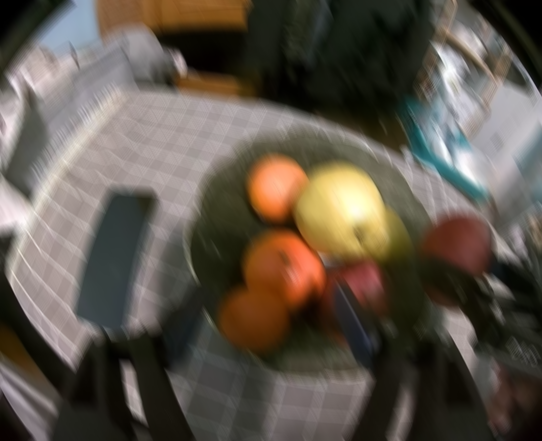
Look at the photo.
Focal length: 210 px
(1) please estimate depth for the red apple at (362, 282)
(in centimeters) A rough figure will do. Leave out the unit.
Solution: 14
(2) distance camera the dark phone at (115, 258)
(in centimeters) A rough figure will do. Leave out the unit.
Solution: 17
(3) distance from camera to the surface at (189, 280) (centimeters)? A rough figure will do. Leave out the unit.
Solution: 19
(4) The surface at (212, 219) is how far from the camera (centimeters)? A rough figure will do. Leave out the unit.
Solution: 18
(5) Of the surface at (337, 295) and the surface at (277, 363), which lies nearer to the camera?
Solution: surface at (337, 295)
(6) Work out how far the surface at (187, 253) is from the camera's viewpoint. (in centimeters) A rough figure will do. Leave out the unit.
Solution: 15
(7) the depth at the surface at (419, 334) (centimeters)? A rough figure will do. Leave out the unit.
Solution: 16
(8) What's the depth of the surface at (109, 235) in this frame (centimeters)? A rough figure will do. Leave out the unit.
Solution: 18
